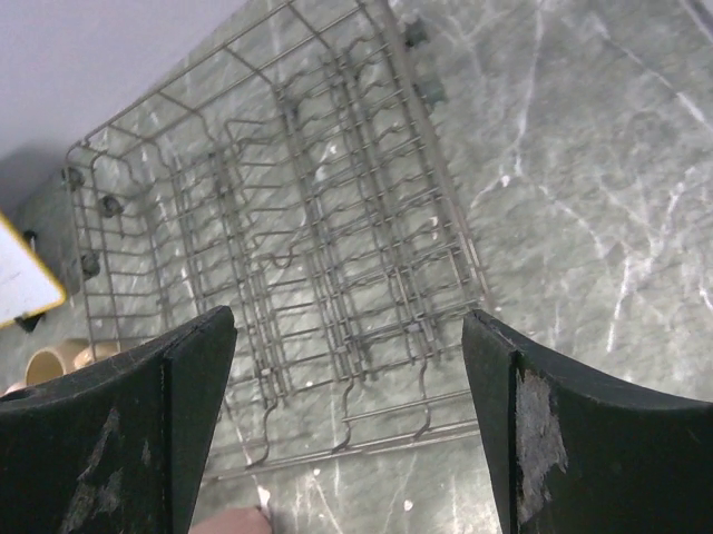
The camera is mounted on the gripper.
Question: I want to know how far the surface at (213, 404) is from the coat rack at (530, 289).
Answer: I don't see the coat rack anywhere in the frame.

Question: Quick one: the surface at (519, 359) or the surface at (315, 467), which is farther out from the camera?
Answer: the surface at (315, 467)

